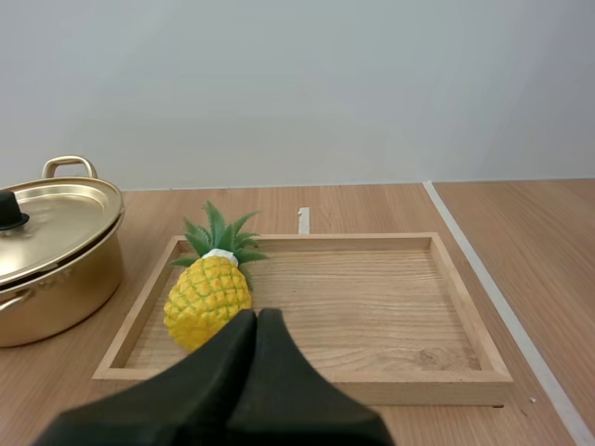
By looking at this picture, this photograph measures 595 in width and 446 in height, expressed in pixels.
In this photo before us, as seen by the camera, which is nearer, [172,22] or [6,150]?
[172,22]

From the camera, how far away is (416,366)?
24.5cm

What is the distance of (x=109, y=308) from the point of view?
0.312 m

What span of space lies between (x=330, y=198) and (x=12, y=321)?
1.087ft

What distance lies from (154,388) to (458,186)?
47.4 centimetres

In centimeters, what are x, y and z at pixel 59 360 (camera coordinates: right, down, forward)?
(-18.1, 10.1, 27.0)

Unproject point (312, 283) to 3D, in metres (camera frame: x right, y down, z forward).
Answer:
(0.011, 0.051, 0.317)

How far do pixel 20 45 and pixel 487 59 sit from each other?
0.523 m

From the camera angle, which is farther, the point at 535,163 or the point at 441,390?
the point at 535,163

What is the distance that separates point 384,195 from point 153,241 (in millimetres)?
279

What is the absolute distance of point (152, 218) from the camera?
43.5 centimetres

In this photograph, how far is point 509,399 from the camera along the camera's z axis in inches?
9.01

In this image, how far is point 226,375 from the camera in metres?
0.071

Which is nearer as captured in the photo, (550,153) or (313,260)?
(313,260)

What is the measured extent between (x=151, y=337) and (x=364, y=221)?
9.73 inches

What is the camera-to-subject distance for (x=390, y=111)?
43.4 cm

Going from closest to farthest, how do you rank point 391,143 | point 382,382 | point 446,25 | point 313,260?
1. point 382,382
2. point 313,260
3. point 446,25
4. point 391,143

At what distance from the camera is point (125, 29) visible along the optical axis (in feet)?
1.286

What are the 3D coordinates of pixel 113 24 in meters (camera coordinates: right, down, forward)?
(-0.203, -0.219, 0.389)

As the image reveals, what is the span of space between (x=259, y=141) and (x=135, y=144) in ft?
0.532

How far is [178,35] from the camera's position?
1.293 ft

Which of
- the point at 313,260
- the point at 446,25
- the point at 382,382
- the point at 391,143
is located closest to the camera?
the point at 382,382

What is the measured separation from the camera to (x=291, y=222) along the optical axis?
1.360ft
